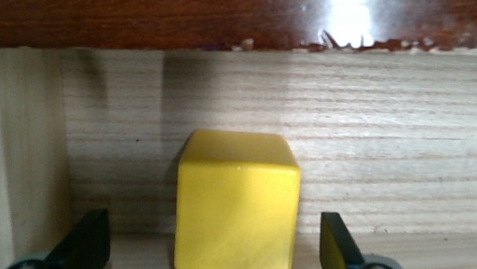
What two moves in the plane at right angles to the fingers would put the TCP in line with the yellow block? right by 0.009 m; up by 0.025 m
Camera distance of the yellow block? approximately 0.143 m
